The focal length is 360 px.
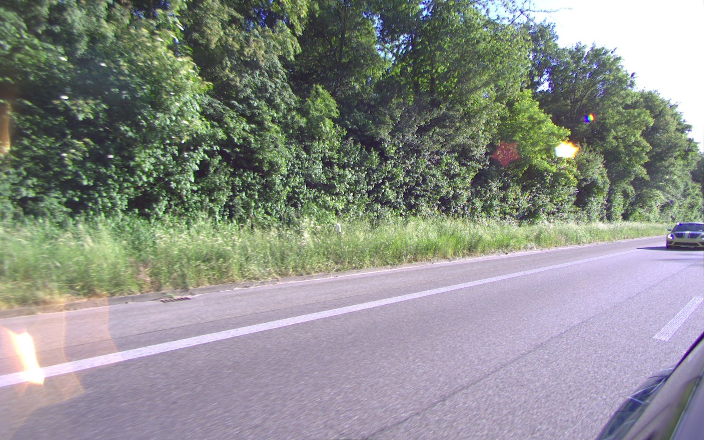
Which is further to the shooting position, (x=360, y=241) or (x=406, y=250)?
(x=406, y=250)

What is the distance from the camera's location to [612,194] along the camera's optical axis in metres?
36.5

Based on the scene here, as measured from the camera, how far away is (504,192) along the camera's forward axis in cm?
2258

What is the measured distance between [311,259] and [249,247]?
5.61 feet

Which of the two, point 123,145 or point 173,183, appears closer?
point 123,145

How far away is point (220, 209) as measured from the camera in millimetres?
11784

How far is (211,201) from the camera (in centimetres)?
1174

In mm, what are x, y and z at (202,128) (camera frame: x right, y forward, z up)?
(-4350, 10915, 2517)

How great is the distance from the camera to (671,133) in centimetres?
4303

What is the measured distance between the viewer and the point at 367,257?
34.7ft

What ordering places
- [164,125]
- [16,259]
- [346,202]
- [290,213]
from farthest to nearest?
[346,202] → [290,213] → [164,125] → [16,259]

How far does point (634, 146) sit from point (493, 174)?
2762 centimetres

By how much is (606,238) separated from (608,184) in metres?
9.54

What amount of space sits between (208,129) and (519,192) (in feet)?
66.1

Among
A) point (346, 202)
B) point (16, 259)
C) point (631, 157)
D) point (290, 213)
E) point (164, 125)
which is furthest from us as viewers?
point (631, 157)

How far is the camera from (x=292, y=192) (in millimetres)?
13435

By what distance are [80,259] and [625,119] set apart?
44.8 m

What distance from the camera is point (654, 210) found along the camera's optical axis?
49955 millimetres

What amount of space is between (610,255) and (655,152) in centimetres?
4258

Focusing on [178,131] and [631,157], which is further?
[631,157]

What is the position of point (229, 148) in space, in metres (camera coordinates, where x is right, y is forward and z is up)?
(-3.77, 11.65, 2.08)

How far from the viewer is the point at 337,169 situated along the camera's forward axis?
14805mm

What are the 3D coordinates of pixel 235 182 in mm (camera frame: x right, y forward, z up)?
(-3679, 11946, 1070)
